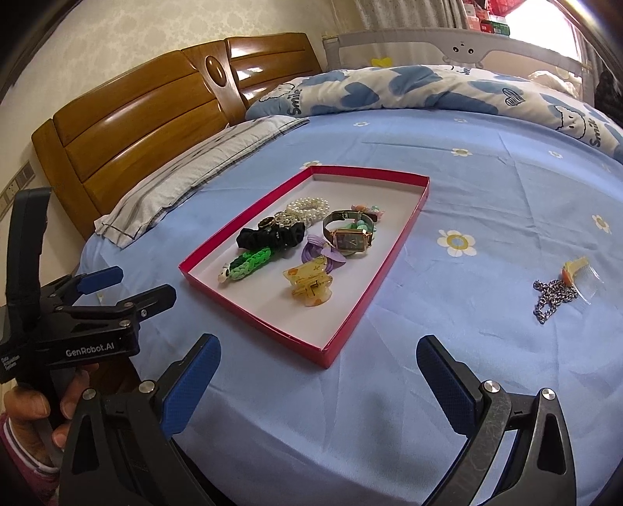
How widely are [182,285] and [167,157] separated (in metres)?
0.81

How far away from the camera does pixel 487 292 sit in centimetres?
17.8

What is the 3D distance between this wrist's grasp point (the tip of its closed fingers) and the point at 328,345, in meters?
0.03

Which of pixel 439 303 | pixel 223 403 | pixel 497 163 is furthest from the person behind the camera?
pixel 497 163

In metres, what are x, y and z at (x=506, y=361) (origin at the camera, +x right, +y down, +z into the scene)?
(0.143, 0.070, 0.128)

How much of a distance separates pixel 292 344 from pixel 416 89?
3.046 feet

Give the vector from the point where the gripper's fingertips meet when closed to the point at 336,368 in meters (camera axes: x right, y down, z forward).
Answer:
(0.013, 0.037, 0.034)

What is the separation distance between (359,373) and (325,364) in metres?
0.03

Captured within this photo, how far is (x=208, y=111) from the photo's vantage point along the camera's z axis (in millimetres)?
842

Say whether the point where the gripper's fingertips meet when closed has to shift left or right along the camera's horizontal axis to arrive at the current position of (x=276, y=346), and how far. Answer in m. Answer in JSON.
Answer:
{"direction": "left", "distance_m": 0.034}

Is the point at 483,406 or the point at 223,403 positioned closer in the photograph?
the point at 483,406

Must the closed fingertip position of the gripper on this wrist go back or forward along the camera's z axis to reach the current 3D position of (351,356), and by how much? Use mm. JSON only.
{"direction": "forward", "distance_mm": 39}

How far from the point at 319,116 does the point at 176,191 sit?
64.7 cm

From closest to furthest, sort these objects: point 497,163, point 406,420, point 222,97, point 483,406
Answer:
point 483,406
point 406,420
point 497,163
point 222,97

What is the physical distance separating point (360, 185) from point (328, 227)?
0.383ft

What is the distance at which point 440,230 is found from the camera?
252mm

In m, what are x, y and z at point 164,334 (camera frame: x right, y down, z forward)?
(-0.170, 0.074, 0.220)

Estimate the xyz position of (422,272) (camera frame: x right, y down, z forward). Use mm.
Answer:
(101, 5, 214)

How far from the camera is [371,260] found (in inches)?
9.44

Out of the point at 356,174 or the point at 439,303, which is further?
the point at 356,174

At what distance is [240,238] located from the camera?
279 millimetres

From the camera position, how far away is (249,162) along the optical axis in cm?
58.9

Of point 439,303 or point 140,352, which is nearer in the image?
point 439,303

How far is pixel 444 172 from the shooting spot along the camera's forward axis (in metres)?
0.34

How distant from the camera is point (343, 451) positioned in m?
0.12

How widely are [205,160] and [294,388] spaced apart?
0.64 meters

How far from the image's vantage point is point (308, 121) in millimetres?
795
